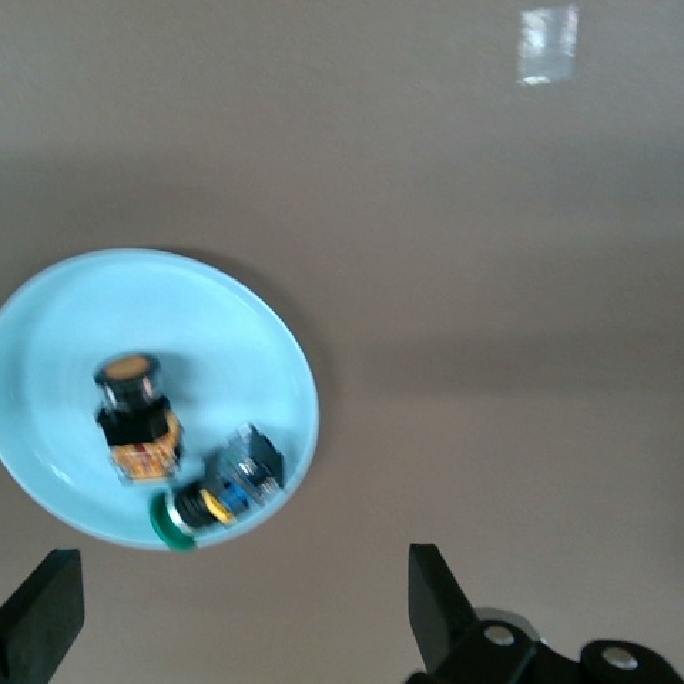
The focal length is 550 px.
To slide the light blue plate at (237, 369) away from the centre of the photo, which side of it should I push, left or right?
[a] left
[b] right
[b] right
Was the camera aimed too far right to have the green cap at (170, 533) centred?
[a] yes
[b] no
[a] yes
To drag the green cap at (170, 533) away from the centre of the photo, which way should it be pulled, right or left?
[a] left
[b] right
[a] left
